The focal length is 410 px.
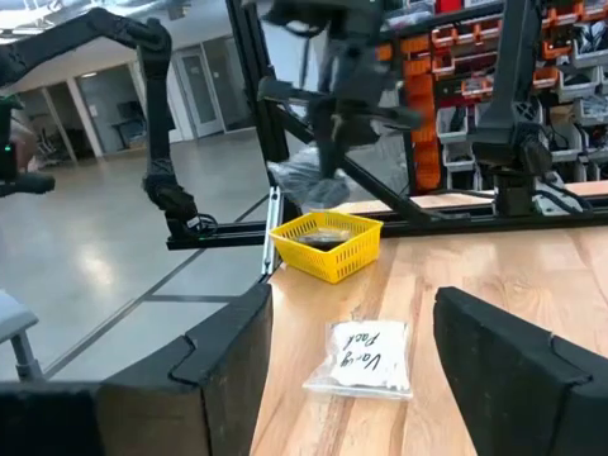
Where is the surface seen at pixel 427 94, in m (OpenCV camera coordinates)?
(0.702, -0.758, 2.311)

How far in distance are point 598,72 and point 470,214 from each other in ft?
5.33

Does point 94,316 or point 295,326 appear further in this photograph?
point 94,316

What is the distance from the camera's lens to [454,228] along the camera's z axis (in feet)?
2.04

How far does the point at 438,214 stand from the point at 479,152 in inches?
4.36

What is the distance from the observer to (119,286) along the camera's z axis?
108.13 inches

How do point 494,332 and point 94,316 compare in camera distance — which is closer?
point 494,332

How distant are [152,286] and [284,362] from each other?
2412 mm

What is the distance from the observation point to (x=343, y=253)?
55.1 cm

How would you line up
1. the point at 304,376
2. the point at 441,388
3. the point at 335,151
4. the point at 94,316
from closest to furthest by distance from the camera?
1. the point at 441,388
2. the point at 304,376
3. the point at 335,151
4. the point at 94,316

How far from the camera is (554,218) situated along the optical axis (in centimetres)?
57.0

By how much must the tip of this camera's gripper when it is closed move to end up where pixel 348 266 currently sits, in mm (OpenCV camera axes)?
(50, 34, 457)

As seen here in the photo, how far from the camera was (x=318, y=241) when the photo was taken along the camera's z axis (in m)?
0.63

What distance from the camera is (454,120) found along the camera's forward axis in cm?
214.9

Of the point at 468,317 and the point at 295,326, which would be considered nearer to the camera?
the point at 468,317

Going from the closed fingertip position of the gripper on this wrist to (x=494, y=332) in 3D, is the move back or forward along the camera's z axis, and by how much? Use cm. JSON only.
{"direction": "back", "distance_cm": 3.4}

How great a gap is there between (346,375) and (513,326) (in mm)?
331

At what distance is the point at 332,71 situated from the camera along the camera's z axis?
412 mm

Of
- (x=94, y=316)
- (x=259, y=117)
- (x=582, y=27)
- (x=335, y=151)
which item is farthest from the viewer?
(x=94, y=316)

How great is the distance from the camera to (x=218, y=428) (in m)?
0.07

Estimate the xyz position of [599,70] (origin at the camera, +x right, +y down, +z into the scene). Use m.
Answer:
(1.282, -0.683, 1.738)

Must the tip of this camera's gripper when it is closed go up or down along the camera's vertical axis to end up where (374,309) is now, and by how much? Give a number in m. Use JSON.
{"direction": "down", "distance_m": 0.078}

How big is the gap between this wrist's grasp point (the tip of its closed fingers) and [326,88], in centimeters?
35.1

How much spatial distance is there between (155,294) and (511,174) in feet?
7.73

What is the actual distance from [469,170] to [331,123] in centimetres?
194.5

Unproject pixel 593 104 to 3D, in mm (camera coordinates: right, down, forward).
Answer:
(1295, -552, 1795)

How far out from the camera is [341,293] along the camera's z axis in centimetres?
53.9
